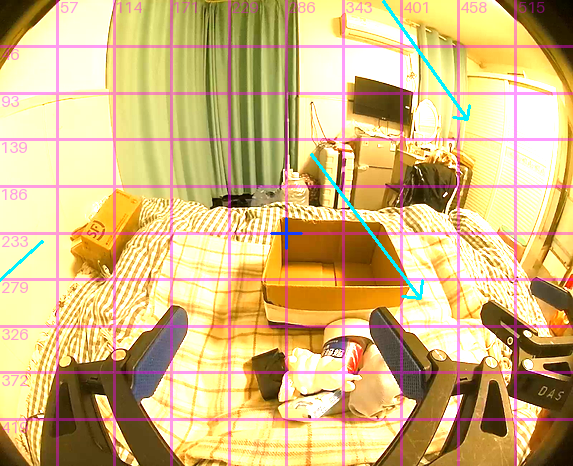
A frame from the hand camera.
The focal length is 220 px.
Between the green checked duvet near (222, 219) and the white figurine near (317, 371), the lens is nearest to the white figurine.
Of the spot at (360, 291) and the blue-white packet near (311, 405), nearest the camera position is the blue-white packet near (311, 405).
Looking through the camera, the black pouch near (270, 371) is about 27.4 cm away.
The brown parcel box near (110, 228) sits 46.6 cm from the camera.
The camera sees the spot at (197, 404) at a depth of 24.5 cm.
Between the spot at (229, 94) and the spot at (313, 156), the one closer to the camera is the spot at (229, 94).
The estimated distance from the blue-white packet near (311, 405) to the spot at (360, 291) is 15.4 cm.
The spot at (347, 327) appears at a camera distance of 28.0 cm.
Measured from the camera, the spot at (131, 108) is 68.7 cm away.
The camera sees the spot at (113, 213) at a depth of 50.0 cm.
